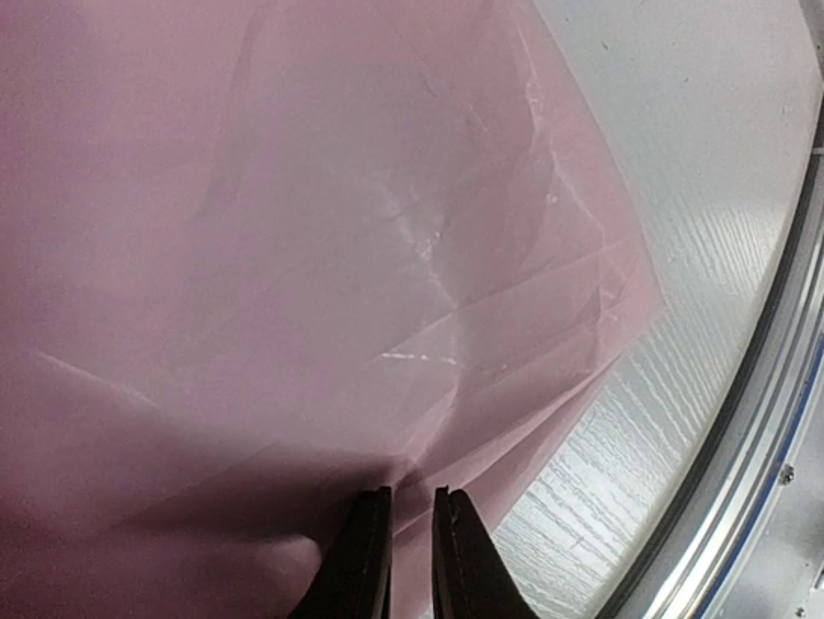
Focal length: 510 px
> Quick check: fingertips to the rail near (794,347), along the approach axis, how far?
About 9.6 centimeters along the axis.
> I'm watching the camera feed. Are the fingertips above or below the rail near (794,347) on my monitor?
The fingertips appear below the rail near (794,347) in the picture.
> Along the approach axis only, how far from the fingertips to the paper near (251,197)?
Roughly 1.4 centimeters ahead of the tips.
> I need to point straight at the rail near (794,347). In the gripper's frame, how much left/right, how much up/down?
It's 17.9 centimeters to the right and 4.1 centimeters down.
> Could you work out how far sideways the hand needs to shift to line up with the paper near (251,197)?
Just about 2.8 centimeters to the left.
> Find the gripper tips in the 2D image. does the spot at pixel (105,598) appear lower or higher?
In the 2D image, the spot at pixel (105,598) appears lower than the gripper tips.
